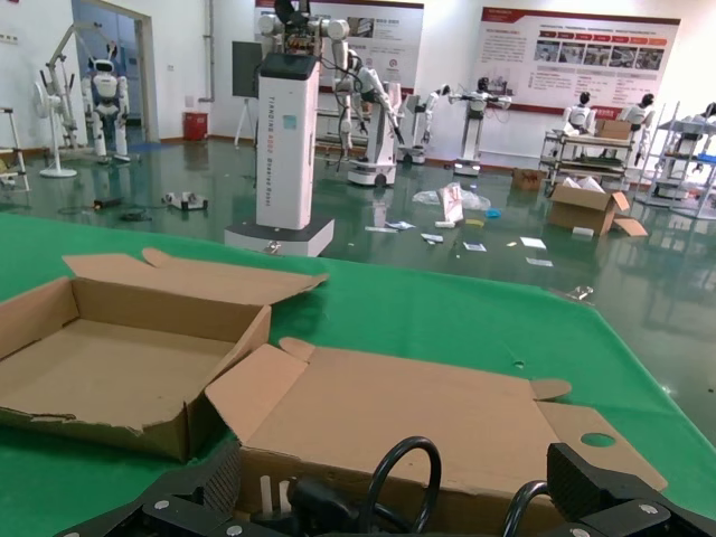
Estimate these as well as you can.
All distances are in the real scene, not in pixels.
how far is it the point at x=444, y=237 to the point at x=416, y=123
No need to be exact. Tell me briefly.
Somewhere around 3.8 m.
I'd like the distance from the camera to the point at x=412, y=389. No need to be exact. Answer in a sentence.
The point at x=412, y=389 sits about 0.4 m away.
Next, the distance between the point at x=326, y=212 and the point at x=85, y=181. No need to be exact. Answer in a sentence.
It's about 2.5 m.
